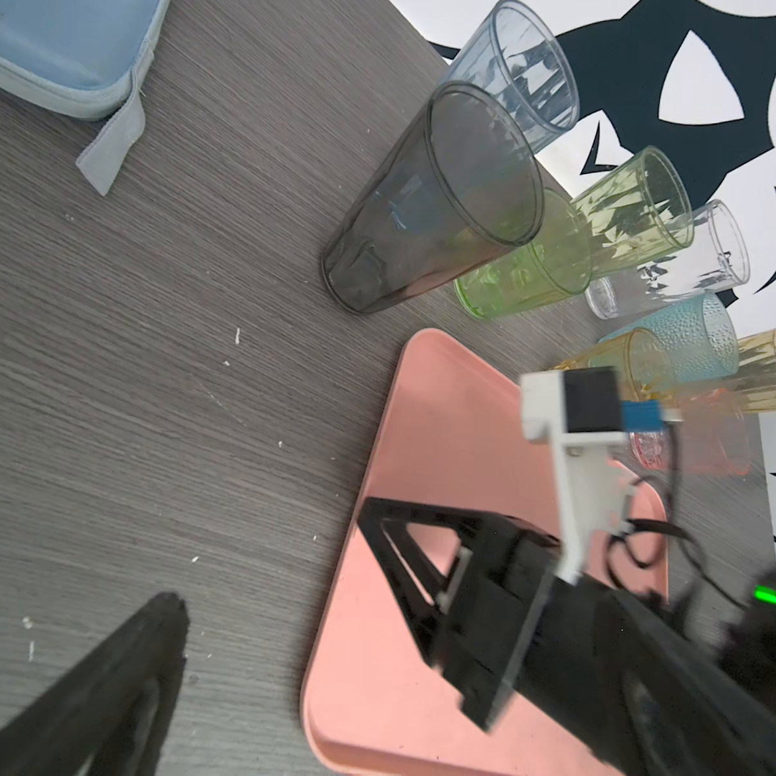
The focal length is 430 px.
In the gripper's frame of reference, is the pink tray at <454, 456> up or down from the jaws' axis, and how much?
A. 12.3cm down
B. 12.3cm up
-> A.
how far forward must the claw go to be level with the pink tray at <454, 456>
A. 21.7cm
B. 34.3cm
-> A.
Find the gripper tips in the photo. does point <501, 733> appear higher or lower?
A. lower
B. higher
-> A.
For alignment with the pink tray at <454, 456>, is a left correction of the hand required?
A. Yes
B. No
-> B.
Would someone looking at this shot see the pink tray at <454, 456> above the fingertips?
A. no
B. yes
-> B.
